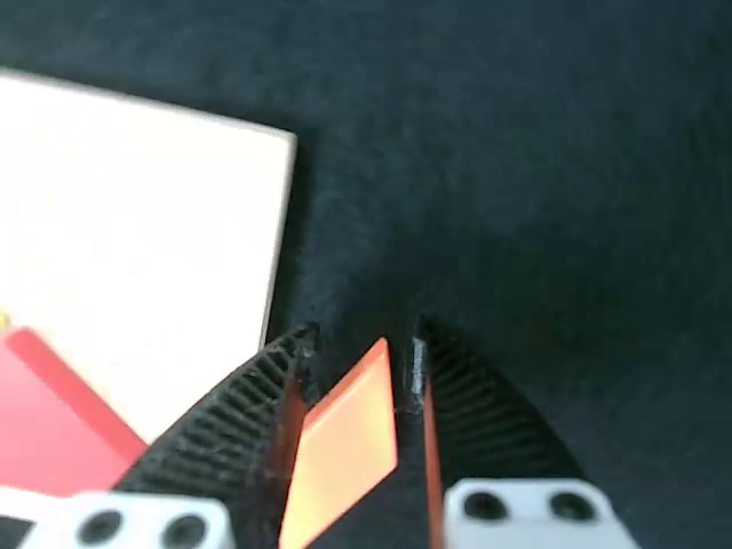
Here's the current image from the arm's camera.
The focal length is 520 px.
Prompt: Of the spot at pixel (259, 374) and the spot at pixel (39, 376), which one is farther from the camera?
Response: The spot at pixel (39, 376) is farther.

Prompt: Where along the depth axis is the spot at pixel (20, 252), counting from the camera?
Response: I'd say 12.2 centimetres.

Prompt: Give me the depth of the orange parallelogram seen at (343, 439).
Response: Estimated at 13.0 centimetres.

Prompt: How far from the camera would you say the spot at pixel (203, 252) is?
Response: Around 12.1 centimetres.

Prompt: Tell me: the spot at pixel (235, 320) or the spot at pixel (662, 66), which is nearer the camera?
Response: The spot at pixel (662, 66), by the look of it.

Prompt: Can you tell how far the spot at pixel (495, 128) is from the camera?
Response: 11.1 centimetres or so.

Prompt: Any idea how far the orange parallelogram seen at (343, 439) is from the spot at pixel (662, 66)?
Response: I'd say 10.9 centimetres.

